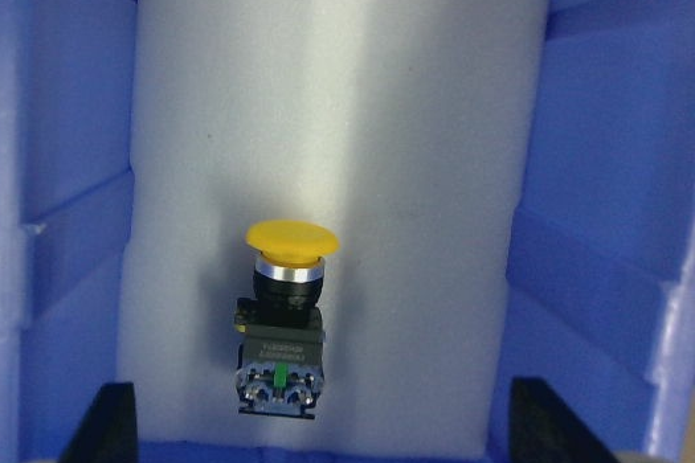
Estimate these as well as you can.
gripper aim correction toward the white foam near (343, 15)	0.017 metres to the right; 0.113 metres up
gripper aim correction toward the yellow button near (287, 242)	0.007 metres to the left; 0.019 metres up
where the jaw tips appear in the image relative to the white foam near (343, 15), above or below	below
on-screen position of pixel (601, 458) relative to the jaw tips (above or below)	below
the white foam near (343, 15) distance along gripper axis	0.116 metres
